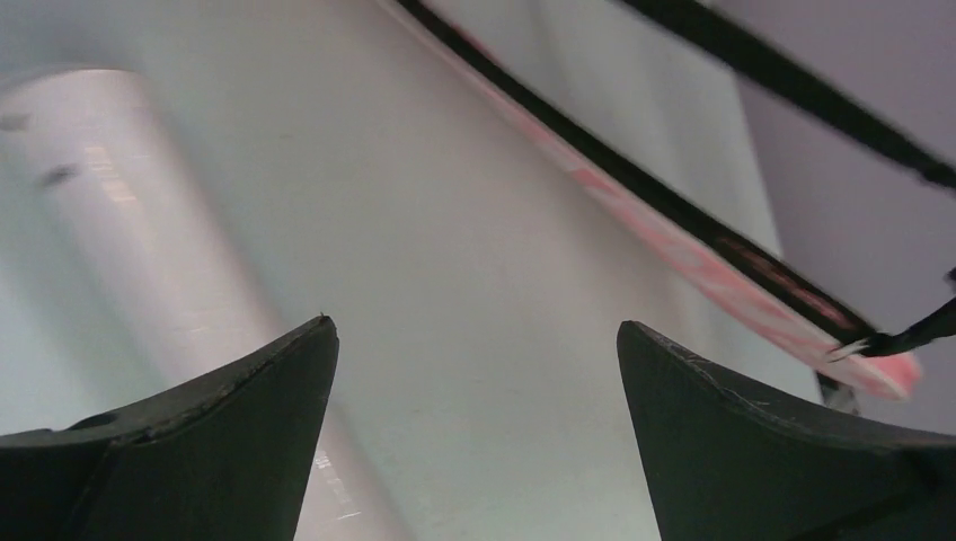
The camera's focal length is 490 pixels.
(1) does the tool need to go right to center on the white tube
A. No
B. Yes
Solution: A
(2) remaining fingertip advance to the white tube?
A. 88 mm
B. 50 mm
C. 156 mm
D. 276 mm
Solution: C
